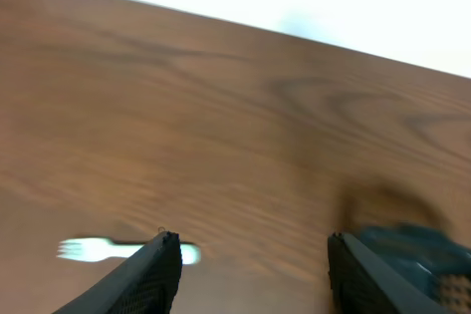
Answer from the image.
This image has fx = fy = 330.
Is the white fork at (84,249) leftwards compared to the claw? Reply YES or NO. YES
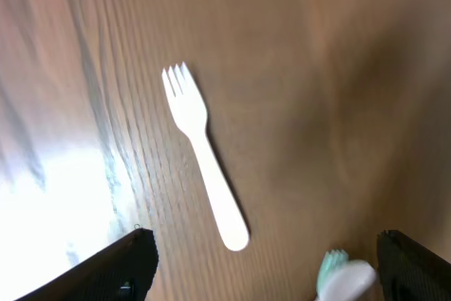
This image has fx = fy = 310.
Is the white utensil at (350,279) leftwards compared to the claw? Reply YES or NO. NO
